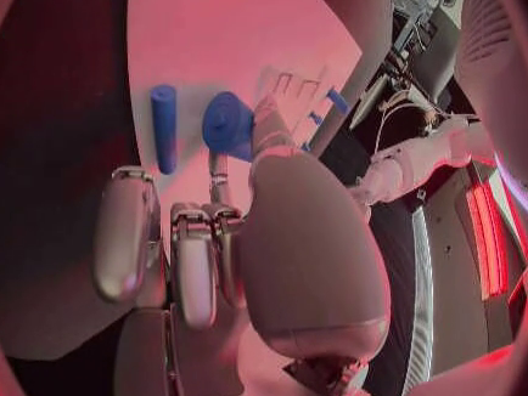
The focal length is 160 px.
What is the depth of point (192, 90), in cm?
9.6
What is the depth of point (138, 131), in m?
0.084
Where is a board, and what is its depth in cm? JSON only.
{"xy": [234, 5], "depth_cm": 7.3}
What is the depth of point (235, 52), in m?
0.098
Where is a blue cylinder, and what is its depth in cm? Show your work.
Position in the image: (163, 128)
Endpoints: (162, 85), (166, 174)
Size in pixels = sqrt((166 - 162)**2 + (174 - 85)**2) = 89 px
Real size ~ 4.7 cm
Distance = focal length * real size / size in pixels = 160 * 4.7 / 89 = 8.4 cm
